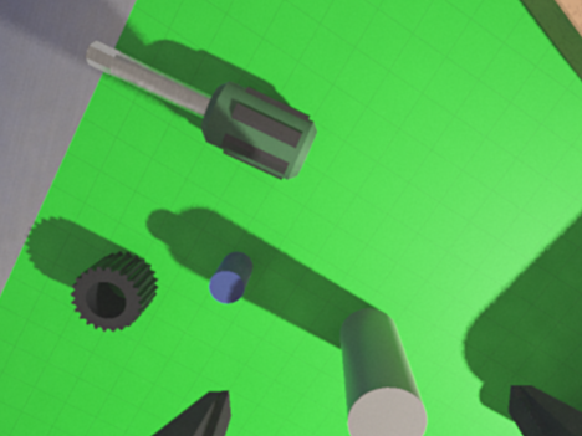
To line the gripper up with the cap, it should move 2 in left and 0 in up.
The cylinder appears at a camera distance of 6 in.
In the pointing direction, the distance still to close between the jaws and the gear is 3 in.
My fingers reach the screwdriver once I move 2 in left, 3 in up and 3 in forward.
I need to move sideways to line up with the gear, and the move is 4 in left.
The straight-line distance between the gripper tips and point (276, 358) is 4 in.
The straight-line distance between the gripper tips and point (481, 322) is 4 in.
